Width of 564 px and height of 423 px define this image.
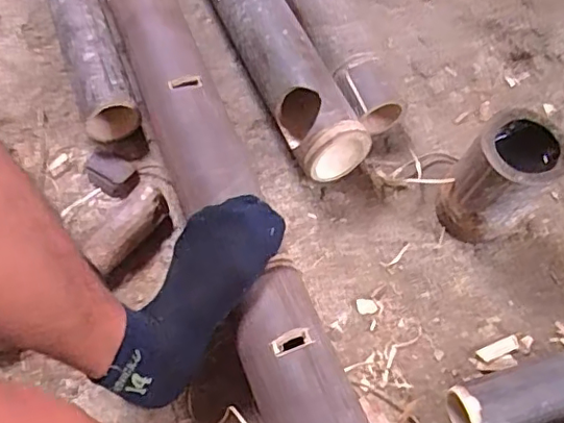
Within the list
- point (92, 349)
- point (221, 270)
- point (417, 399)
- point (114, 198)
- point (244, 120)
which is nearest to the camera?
point (92, 349)

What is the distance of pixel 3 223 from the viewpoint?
1.188 feet

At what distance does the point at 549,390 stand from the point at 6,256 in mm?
498

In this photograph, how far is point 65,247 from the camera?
16.92 inches

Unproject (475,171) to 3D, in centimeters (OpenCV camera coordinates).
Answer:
(20.4, -4.2, 62.9)

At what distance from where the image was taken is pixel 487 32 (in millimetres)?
897

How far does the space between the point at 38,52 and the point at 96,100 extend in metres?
0.18

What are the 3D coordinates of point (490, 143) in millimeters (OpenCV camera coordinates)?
(213, -70, 611)

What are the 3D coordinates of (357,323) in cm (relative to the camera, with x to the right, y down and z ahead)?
(8.3, 12.4, 66.3)

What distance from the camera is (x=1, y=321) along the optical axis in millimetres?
397

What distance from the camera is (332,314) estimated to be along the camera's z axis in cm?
66.6

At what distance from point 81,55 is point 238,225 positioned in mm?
352

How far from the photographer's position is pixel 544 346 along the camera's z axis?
65.0 cm

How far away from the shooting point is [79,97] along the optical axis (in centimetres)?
75.7

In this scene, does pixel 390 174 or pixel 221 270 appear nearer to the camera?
pixel 221 270

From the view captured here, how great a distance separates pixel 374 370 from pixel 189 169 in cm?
29.3

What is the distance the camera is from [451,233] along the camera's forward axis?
719 millimetres

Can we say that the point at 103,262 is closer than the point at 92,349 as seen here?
No

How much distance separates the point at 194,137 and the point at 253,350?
246mm

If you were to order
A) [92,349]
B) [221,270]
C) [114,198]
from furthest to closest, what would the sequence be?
[114,198]
[221,270]
[92,349]

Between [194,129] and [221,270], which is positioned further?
[194,129]

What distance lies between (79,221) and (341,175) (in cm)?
31.4

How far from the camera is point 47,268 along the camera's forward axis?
0.41 meters
